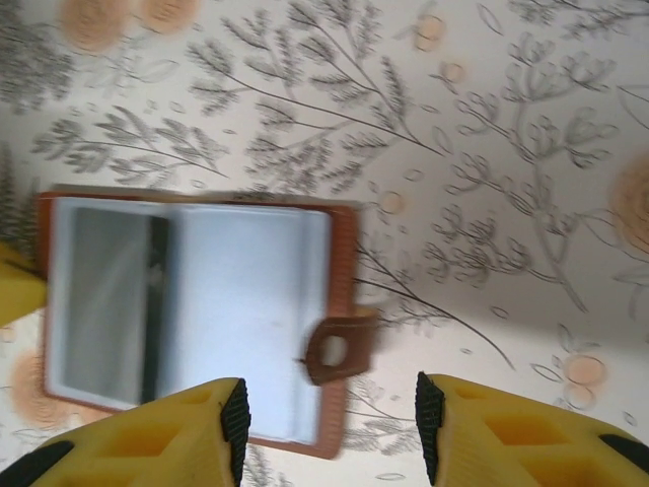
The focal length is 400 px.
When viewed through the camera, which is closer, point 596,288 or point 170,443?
point 170,443

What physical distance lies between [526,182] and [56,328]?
0.723ft

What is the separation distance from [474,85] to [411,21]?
0.036 m

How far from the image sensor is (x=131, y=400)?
7.03 inches

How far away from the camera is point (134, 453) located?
0.223ft

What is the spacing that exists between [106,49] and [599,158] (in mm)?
219

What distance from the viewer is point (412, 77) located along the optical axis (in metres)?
0.155

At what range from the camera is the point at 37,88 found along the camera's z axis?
0.200 meters

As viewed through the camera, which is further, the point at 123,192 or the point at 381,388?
the point at 123,192

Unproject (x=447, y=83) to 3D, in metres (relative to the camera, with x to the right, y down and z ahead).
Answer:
(0.046, -0.062, 0.152)

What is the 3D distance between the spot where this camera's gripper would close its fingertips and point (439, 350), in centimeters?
7.6

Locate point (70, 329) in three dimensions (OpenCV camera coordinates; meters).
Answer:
(-0.123, 0.041, 0.188)

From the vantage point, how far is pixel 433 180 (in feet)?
0.506

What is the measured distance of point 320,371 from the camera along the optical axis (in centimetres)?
13.9

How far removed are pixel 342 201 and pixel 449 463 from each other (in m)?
0.109

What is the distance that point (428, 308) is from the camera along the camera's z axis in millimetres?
156

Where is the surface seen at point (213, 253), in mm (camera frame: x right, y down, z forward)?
(-48, 4, 168)

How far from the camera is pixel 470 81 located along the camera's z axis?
0.150 m

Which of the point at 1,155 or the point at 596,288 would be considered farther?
the point at 1,155

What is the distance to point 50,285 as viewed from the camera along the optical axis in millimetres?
192

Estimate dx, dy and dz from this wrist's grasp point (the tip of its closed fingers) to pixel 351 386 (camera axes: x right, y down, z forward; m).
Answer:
(0.009, 0.024, 0.071)

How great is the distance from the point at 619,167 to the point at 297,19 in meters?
0.137

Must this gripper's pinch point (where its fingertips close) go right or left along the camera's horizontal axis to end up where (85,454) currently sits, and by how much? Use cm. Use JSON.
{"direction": "left", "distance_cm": 3.8}

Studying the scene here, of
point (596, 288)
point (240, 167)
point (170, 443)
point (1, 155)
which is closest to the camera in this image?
point (170, 443)

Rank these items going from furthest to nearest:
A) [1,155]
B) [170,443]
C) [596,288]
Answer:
[1,155], [596,288], [170,443]

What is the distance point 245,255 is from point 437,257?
0.078 m

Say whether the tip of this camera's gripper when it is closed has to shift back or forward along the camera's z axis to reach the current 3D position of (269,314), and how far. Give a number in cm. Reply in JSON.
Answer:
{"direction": "forward", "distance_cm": 7.1}
